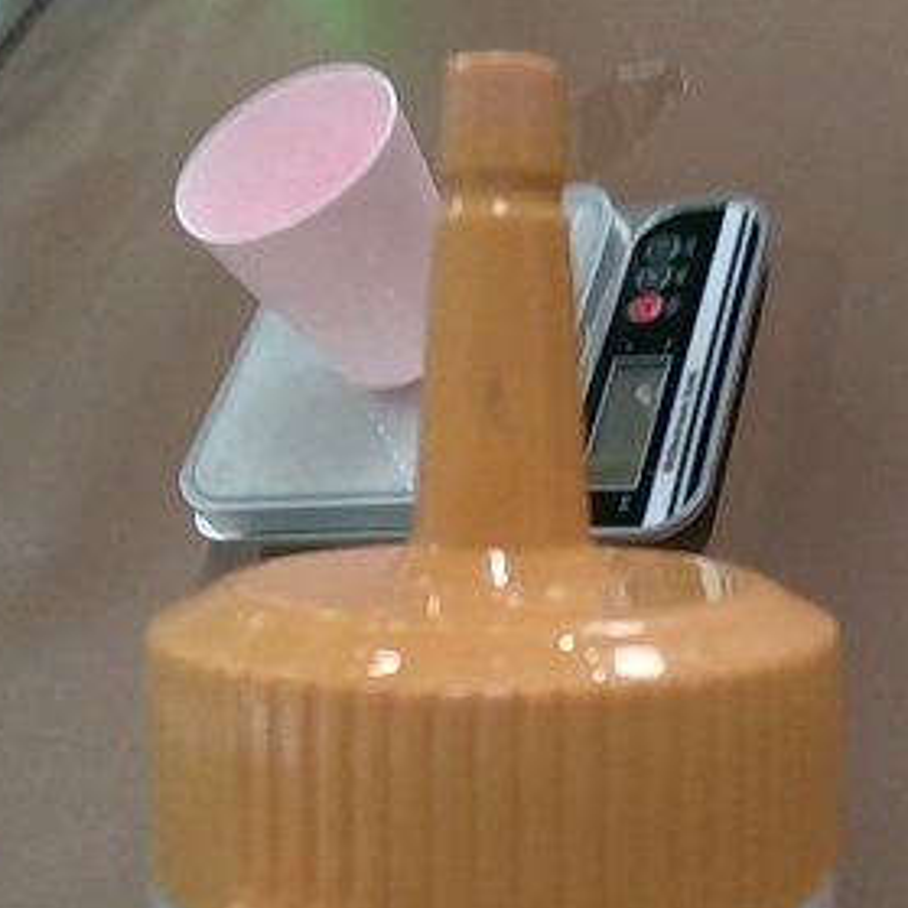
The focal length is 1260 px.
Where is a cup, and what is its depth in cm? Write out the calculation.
Pixel: (307, 193)
Edges: (266, 304), (417, 146)
Size in the image = sqrt((417 - 266)^2 + (304 - 146)^2) = 219 px
Physical size: about 6.7 cm
Depth = focal length * physical size / size in the image = 1260 * 6.7 / 219 = 38.5 cm
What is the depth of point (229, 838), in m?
0.08
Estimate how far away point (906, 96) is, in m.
0.48
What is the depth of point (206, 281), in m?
0.59
